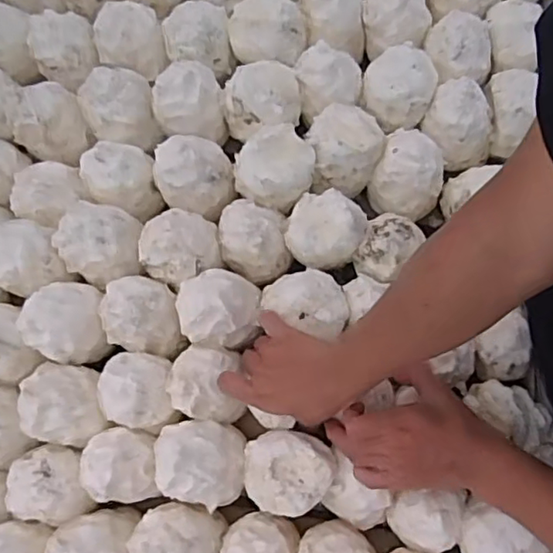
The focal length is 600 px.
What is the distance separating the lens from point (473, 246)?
0.373 metres

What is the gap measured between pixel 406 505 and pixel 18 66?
2.232ft

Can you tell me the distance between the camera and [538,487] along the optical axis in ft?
1.545

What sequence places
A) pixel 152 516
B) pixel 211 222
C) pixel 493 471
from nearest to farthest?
pixel 493 471, pixel 152 516, pixel 211 222

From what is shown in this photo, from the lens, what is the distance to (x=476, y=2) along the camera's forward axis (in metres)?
0.698

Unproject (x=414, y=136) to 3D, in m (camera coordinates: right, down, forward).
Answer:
(0.156, -0.158, 0.673)

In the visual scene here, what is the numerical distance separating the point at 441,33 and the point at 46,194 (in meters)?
0.486

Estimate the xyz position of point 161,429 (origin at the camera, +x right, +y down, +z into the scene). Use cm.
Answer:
(-12.3, 16.6, 65.9)

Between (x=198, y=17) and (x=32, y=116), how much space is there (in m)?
0.217

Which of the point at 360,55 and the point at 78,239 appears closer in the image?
the point at 78,239

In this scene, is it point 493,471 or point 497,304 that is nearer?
point 497,304

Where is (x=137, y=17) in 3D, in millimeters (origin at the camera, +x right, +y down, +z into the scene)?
(-159, -301, 729)

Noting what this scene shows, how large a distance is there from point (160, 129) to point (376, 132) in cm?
25.9

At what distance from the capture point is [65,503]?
627 millimetres

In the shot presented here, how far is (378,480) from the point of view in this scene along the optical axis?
565mm

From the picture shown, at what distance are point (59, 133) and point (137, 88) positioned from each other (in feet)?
0.348

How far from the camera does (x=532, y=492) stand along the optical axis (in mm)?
472

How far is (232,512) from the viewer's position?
2.171 ft

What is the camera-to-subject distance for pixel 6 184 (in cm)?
73.5

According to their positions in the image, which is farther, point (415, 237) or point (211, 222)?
point (211, 222)

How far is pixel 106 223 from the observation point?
681mm

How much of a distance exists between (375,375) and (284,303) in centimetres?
15.6

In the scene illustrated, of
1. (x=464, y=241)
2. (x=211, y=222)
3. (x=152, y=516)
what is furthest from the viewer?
(x=211, y=222)
